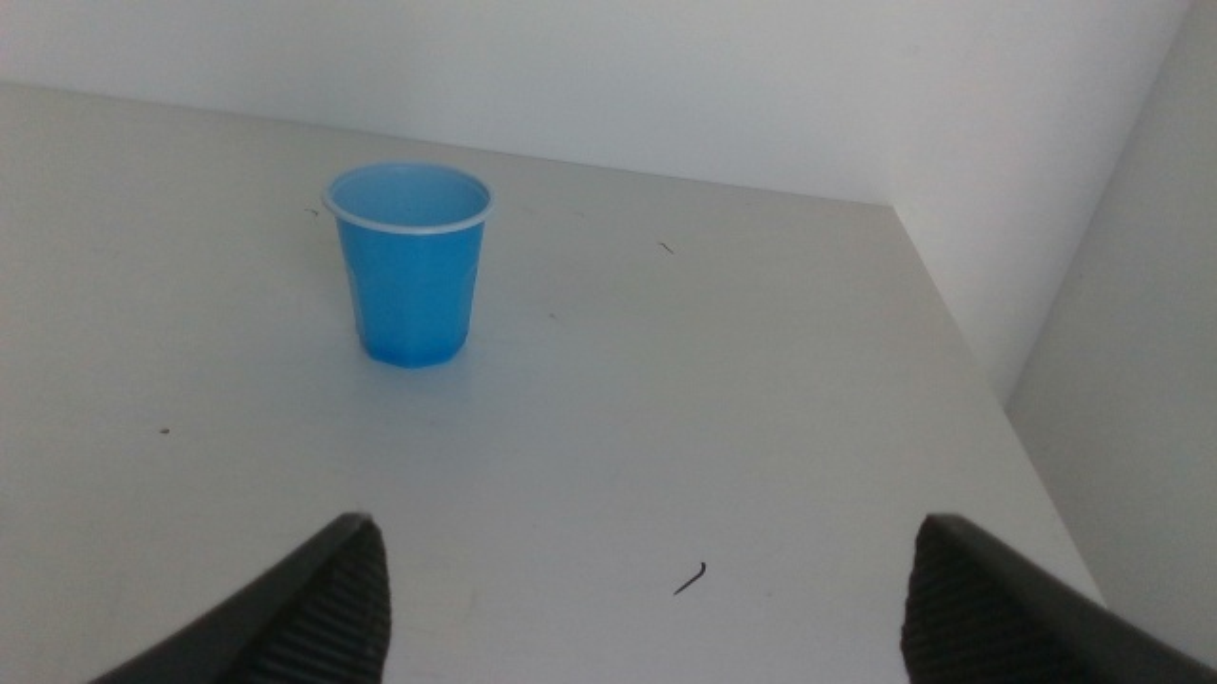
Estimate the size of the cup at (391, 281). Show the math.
True span ≈ 9.2 cm
Endpoints: (377, 358), (414, 163)
Span in pixels = √((414 - 377)² + (358 - 163)²) = 198 px
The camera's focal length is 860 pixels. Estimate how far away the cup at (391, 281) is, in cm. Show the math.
Depth = focal length · true span / span in pixels = 860 · 9.2 / 198 = 40.0 cm
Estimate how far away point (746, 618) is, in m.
0.30
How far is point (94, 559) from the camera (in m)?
0.29
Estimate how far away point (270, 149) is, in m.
0.58
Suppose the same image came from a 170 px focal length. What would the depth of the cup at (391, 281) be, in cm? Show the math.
Depth = focal length · true span / span in pixels = 170 · 9.2 / 198 = 7.9 cm
